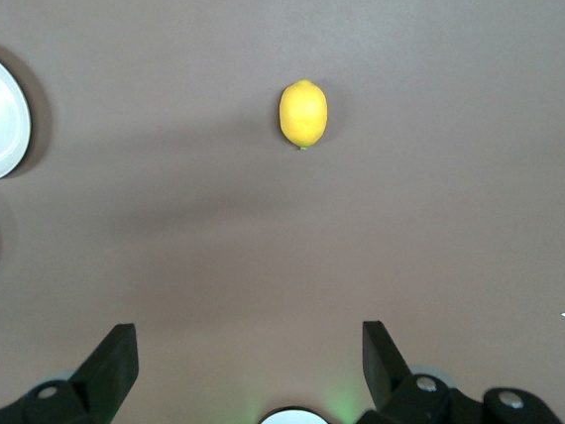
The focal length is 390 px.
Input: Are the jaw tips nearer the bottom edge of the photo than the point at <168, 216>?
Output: Yes.
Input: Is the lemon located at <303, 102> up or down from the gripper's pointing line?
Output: The gripper should go up.
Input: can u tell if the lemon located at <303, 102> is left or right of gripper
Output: Hmm, right.
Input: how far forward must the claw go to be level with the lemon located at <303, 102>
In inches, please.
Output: Approx. 13.5 in.
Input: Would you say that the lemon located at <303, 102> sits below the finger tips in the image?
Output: No.
